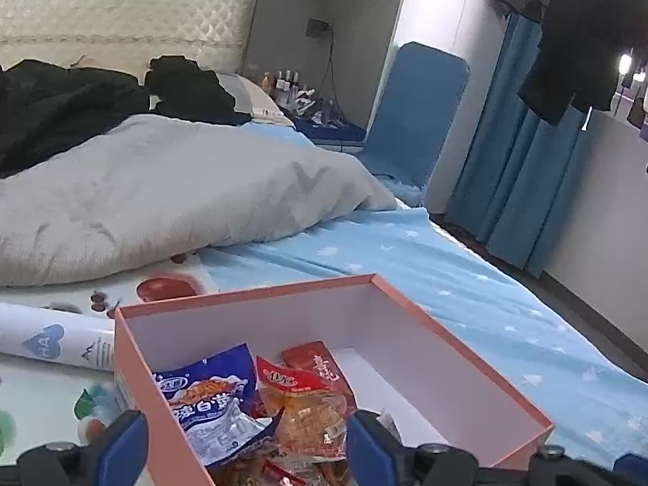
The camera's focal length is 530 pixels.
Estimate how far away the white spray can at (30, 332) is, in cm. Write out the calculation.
Real size ≈ 6.1 cm
Edge pixels: (26, 359), (34, 306)
Size in pixels = sqrt((34 - 26)^2 + (359 - 306)^2) = 54 px
Distance = focal length * real size / size in pixels = 530 * 6.1 / 54 = 59.9 cm
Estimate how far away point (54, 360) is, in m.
0.571
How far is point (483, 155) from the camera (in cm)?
244.7
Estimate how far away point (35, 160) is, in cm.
84.0
